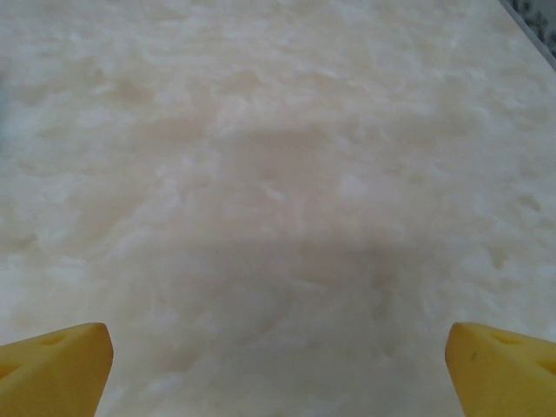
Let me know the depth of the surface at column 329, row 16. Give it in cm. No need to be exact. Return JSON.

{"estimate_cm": 31}

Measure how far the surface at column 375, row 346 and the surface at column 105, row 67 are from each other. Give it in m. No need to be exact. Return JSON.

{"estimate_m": 0.28}

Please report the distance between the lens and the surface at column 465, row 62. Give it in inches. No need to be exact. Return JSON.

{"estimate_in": 11}

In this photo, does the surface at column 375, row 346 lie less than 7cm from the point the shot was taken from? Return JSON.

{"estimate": false}

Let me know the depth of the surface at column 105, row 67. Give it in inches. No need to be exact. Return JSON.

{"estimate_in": 11}

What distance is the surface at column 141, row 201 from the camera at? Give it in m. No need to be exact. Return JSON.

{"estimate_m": 0.21}

